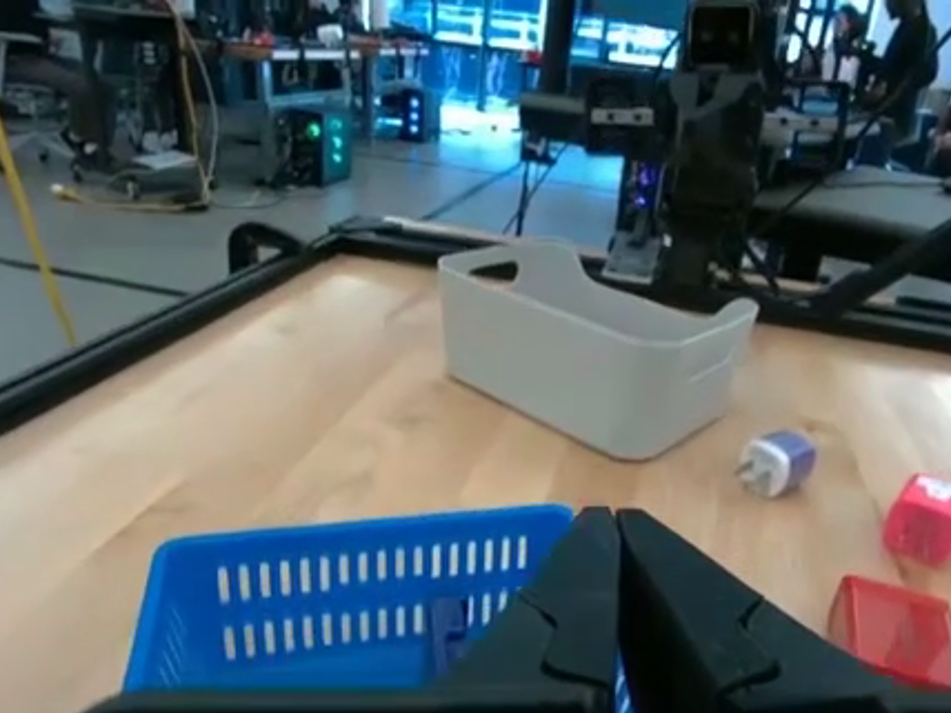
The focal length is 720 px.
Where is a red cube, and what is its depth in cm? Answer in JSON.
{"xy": [921, 525], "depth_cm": 37.8}
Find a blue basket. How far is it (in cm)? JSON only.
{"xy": [283, 609], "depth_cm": 27.0}
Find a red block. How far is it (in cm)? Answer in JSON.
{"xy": [889, 623], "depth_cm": 30.0}
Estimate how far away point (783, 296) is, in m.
0.729
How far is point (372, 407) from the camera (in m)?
0.479
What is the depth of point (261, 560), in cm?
26.1
